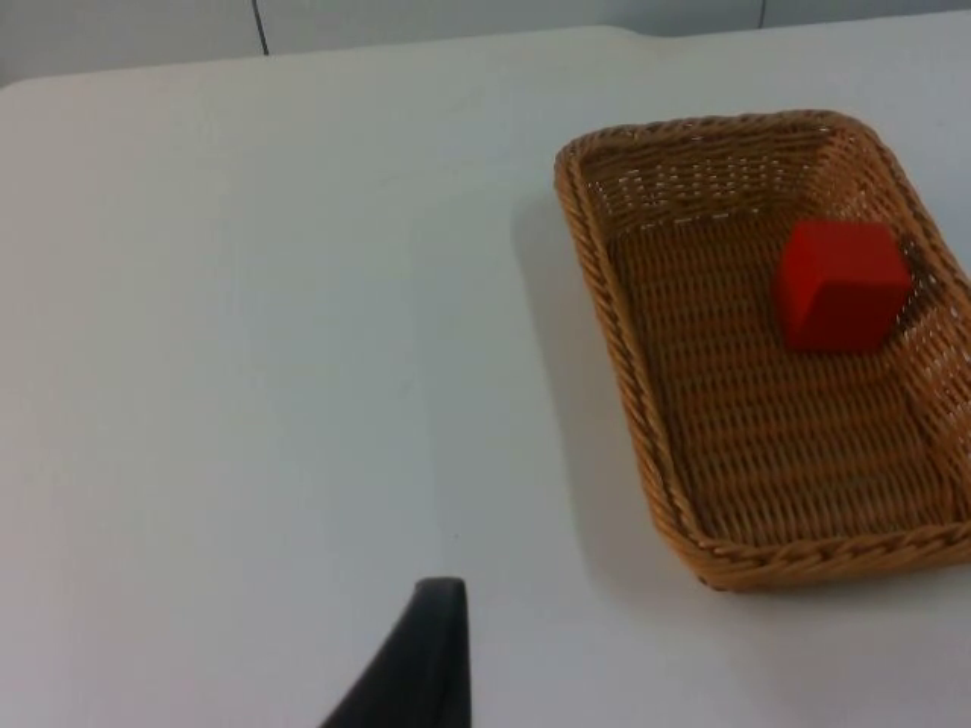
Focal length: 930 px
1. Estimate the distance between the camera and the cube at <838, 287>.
The cube at <838, 287> sits about 47.4 centimeters away.
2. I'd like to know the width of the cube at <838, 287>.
That'd be about 7.2 centimeters.
